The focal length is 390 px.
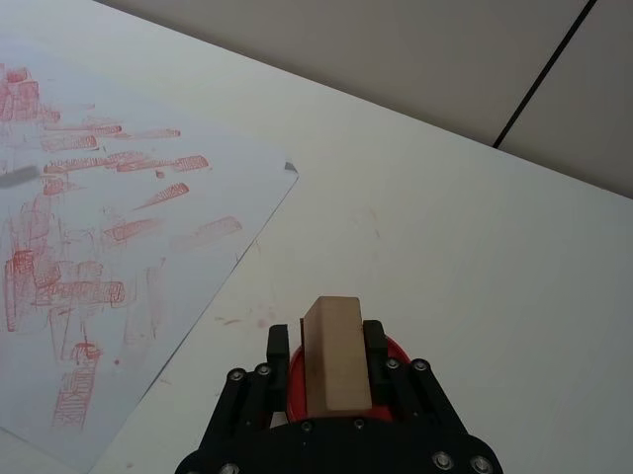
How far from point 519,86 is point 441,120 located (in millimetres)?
62

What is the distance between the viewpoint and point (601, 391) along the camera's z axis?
0.695ft

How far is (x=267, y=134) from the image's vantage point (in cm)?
28.7

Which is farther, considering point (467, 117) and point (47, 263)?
point (467, 117)

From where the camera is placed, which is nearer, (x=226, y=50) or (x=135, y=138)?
(x=135, y=138)

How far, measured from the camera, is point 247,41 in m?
0.34

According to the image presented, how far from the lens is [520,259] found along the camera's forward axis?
257 millimetres

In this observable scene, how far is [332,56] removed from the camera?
319 millimetres

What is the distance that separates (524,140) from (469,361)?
0.19 metres

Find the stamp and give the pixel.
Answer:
(333,360)

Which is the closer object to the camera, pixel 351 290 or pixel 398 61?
pixel 351 290

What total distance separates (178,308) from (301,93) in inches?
7.99

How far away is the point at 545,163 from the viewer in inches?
12.38

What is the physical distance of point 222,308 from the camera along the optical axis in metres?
0.21

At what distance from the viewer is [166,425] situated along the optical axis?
0.17 metres

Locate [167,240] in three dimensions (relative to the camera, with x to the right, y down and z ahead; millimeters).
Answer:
(-86, 2, 226)

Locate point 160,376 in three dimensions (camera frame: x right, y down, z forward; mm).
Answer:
(-74, 66, 184)

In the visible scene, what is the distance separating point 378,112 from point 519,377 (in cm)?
21.7
